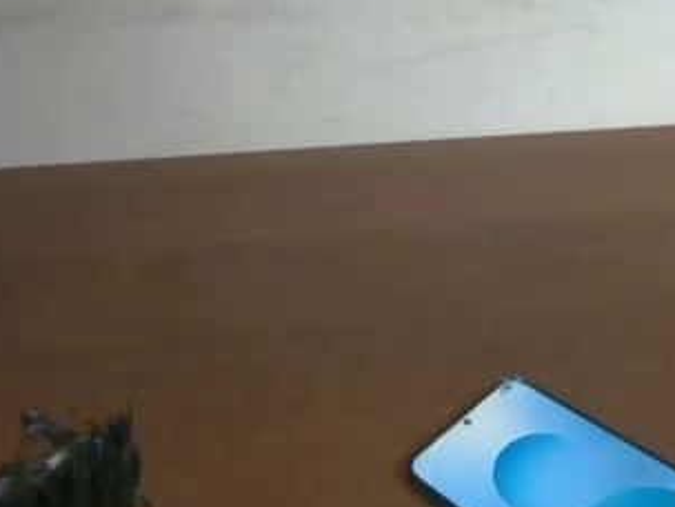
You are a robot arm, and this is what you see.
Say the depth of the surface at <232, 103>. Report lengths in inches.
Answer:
24.5 in.
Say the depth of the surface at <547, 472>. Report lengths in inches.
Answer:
11.7 in.
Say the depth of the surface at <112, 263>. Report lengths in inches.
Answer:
20.1 in.
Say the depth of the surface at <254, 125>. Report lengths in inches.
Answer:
24.8 in.
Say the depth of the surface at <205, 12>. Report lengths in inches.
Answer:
23.0 in.
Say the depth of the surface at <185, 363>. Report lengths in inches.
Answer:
16.1 in.
